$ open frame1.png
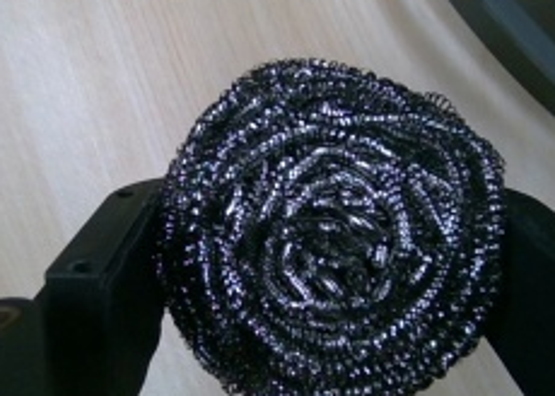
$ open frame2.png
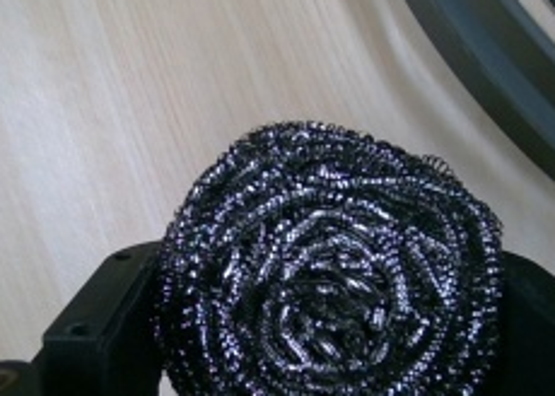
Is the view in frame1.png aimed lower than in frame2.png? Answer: Yes
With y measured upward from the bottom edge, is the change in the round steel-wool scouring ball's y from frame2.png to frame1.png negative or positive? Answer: Positive
